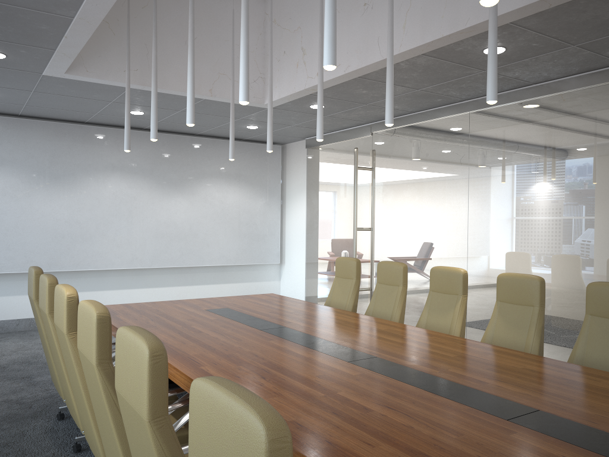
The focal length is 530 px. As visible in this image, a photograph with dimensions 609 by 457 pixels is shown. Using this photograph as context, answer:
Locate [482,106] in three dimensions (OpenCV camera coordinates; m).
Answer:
(2.33, -1.60, 6.93)

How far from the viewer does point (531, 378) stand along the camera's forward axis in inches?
125

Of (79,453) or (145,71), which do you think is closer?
(79,453)

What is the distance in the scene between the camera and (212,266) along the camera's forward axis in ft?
34.4

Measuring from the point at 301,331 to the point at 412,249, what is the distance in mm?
3955

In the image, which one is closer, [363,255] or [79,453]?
[79,453]

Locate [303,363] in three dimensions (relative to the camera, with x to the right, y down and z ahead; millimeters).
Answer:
(-10, 884, 3445)

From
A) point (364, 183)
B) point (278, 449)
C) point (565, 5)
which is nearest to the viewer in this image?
point (278, 449)

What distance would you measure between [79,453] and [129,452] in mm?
2033

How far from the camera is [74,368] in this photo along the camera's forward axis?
3.13 m

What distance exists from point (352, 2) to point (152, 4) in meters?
2.57

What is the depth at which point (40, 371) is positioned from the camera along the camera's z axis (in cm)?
633

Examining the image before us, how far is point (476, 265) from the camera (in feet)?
23.1

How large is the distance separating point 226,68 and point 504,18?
12.9 ft

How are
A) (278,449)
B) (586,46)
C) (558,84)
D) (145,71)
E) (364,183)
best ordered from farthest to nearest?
(364,183) → (145,71) → (558,84) → (586,46) → (278,449)

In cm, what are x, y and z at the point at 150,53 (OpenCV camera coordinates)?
(-192, -217, 656)

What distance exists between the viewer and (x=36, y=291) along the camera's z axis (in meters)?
4.44

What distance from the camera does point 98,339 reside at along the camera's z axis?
244 cm

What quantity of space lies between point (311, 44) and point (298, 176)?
4475 millimetres

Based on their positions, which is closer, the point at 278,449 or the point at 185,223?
the point at 278,449

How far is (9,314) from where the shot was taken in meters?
8.56

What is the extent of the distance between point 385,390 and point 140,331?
151 centimetres

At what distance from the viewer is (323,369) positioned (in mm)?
3309
